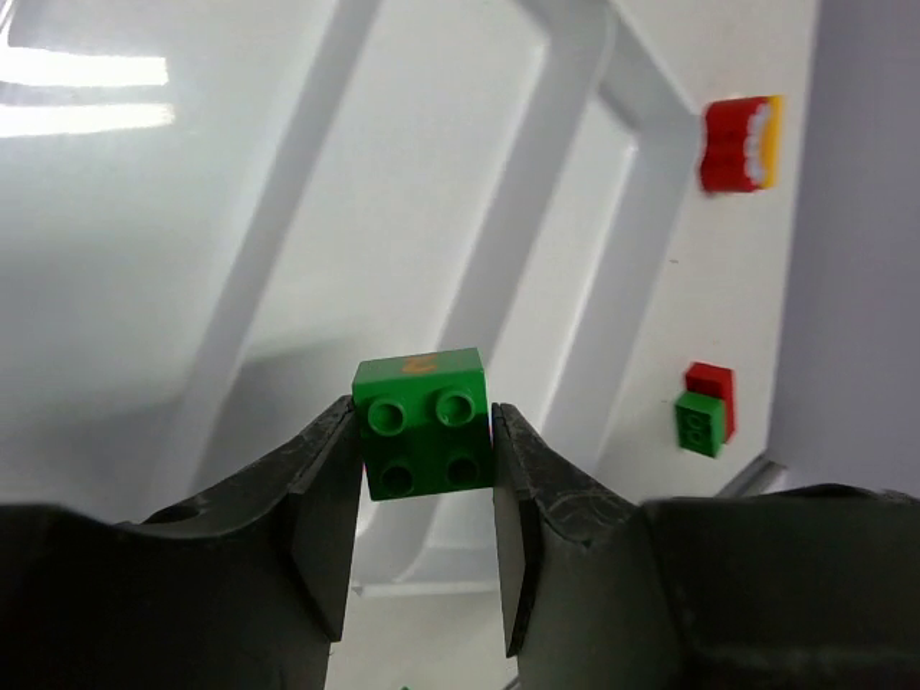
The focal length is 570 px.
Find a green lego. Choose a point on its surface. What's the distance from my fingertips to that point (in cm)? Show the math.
Where the fingertips would meet: pixel (428, 414), depth ≈ 14.9 cm
Green lego: pixel (423, 406), depth ≈ 13.4 cm
Forward = object depth - fingertip depth = 13.4 - 14.9 = -1.5 cm
Right of the fingertips ≈ -0.1 cm
Down from the fingertips ≈ -0.4 cm
Distance = sqrt(forward^2 + right^2 + down^2) = sqrt((-1.5)^2 + (-0.1)^2 + (-0.4)^2) = 1.6 cm
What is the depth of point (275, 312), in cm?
20.9
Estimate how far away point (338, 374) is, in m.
0.23
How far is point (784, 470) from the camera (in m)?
0.68
